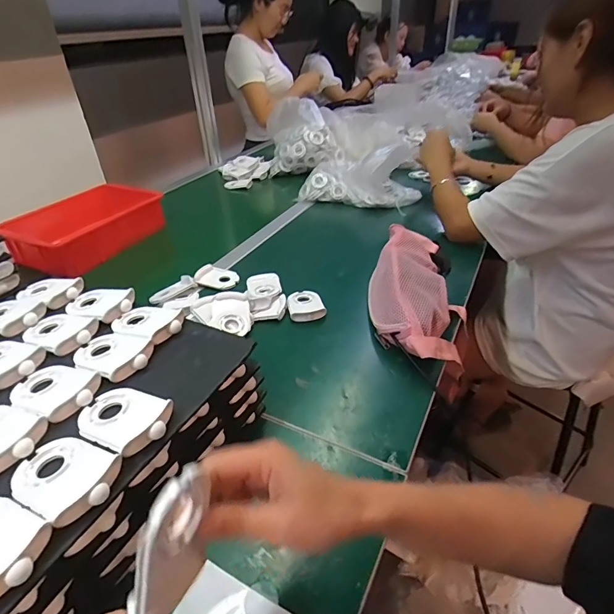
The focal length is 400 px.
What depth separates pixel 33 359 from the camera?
1.429 ft

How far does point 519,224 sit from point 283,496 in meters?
0.74

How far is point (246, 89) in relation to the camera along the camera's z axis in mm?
1558

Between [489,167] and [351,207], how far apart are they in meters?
0.41

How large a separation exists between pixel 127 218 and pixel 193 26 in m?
0.65

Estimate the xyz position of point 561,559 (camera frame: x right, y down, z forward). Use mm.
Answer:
(204, 203, 324)

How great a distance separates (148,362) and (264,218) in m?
1.31

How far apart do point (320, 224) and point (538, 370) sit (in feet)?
2.02

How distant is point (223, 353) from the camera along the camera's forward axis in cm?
43.6

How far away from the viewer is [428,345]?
55.2 centimetres

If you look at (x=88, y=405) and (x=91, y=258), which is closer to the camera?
(x=88, y=405)

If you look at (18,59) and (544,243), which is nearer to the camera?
(544,243)

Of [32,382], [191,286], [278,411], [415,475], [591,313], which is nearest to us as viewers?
[32,382]

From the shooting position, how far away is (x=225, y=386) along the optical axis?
435 millimetres

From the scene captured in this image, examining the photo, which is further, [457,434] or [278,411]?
[457,434]

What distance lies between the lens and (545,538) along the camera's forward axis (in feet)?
1.06

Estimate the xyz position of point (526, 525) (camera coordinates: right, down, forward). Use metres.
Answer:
(0.178, 0.177, 0.326)

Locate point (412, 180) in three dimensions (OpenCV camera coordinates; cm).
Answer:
(33.0, -39.6, 126.2)

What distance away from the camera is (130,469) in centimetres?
33.2

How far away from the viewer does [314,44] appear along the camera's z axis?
83.58 inches

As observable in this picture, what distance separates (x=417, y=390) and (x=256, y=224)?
1.28m

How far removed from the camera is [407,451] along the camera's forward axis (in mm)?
464

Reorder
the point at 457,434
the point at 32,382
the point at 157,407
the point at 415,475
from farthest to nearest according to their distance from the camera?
the point at 457,434 > the point at 415,475 > the point at 32,382 > the point at 157,407
